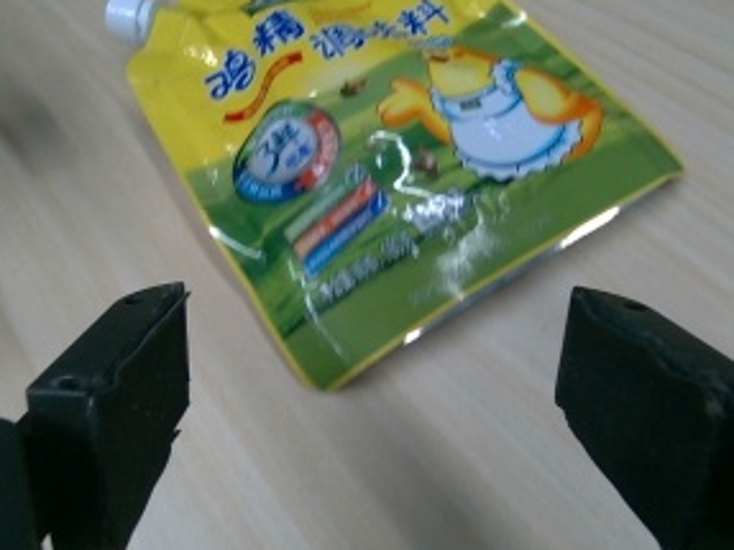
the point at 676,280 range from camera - 0.18 m.
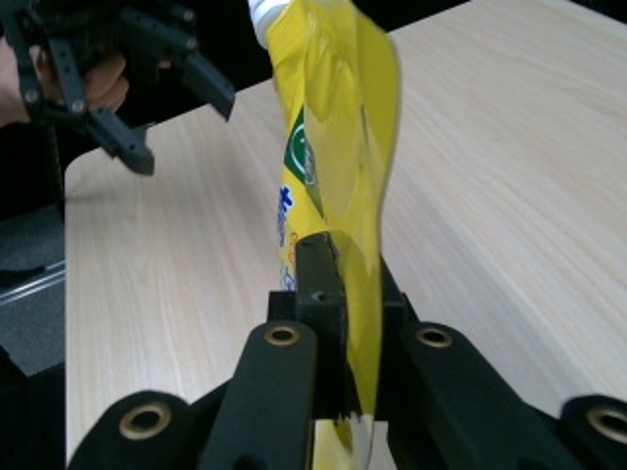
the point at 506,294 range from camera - 0.29 m.
